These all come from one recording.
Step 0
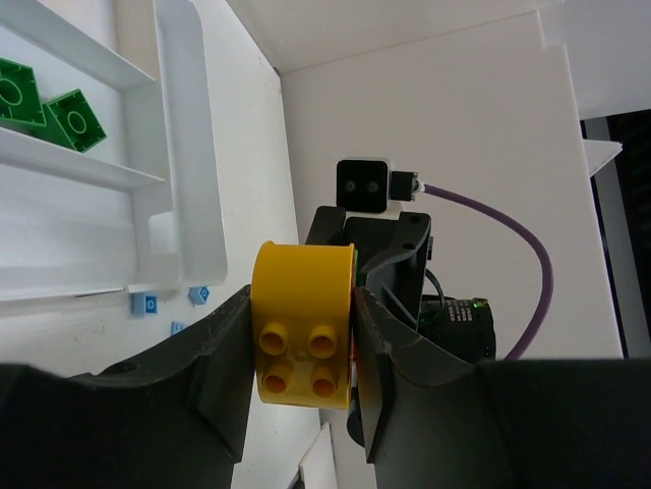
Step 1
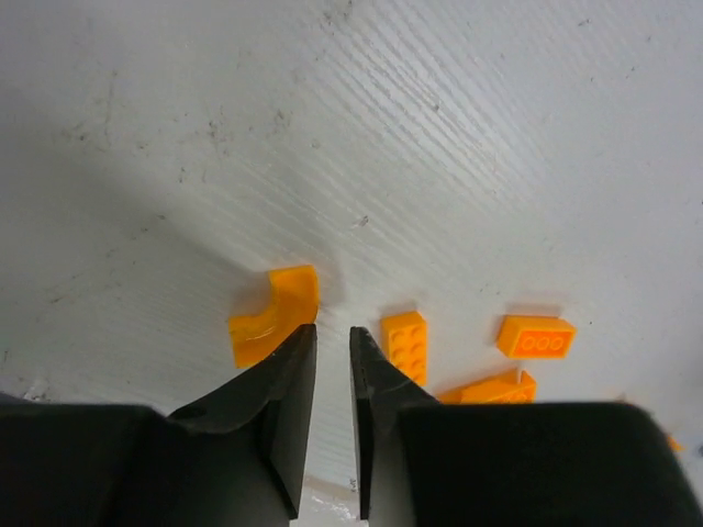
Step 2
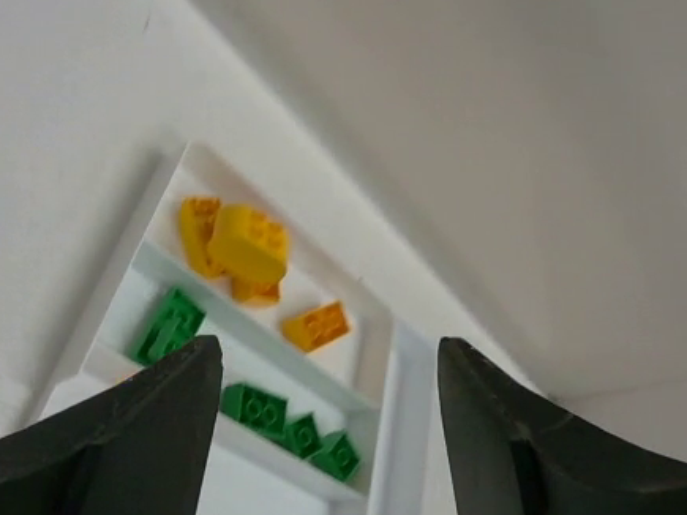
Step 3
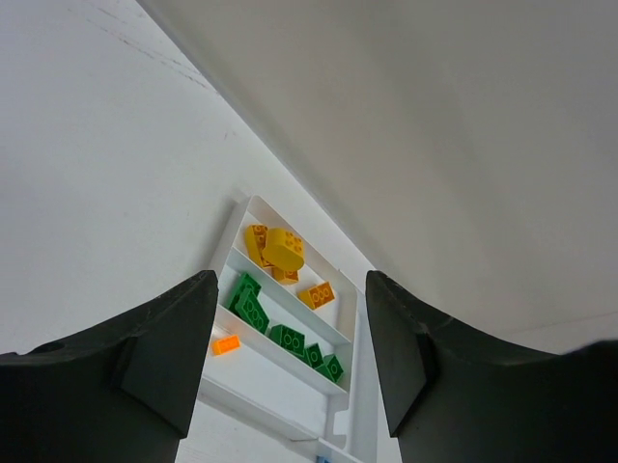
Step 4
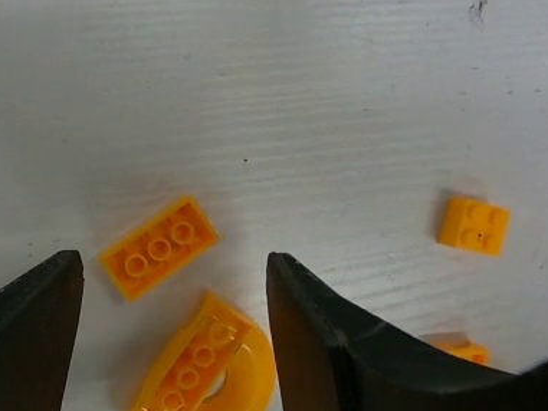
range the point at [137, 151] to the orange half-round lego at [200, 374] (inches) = 2.7
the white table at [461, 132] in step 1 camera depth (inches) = 5.7
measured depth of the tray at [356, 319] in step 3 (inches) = 24.3
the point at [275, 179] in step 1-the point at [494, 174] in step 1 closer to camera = point at [275, 179] in step 1
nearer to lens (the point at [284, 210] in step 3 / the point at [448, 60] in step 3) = point at [448, 60] in step 3
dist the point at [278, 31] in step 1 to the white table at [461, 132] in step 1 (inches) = 2.6
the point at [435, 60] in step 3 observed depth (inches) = 21.2
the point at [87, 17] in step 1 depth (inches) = 4.1
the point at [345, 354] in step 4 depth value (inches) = 3.2
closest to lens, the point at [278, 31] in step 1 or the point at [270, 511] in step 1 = point at [270, 511] in step 1
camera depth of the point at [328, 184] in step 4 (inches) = 7.0
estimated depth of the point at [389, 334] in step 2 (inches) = 23.1
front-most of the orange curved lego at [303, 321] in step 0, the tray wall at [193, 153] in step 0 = orange curved lego
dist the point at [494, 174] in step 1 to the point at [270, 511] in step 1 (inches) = 5.1
